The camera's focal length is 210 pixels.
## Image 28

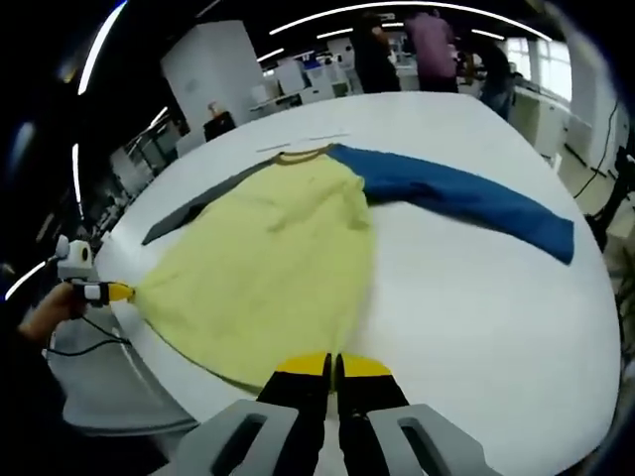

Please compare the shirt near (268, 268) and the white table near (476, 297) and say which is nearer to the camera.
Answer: the white table
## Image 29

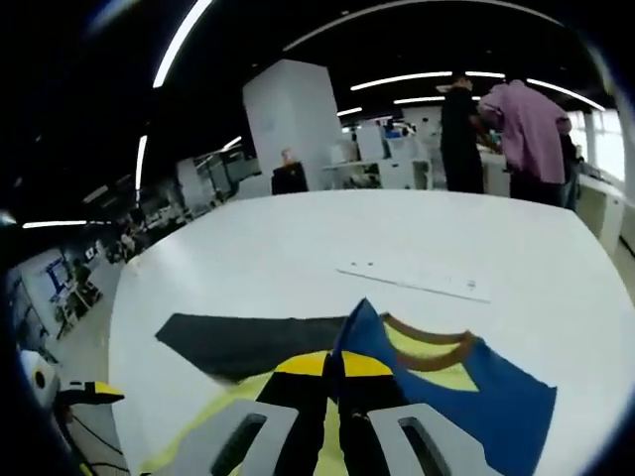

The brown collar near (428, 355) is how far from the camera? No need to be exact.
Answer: approximately 211 millimeters
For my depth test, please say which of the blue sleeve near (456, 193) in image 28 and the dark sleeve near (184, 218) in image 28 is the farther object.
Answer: the dark sleeve
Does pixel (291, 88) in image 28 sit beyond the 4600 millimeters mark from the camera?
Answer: no
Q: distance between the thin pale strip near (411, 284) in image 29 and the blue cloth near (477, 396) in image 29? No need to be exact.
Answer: approximately 221 millimeters
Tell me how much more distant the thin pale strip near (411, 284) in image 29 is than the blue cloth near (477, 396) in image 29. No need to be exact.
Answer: approximately 197 millimeters
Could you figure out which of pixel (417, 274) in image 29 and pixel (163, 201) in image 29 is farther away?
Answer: pixel (163, 201) in image 29
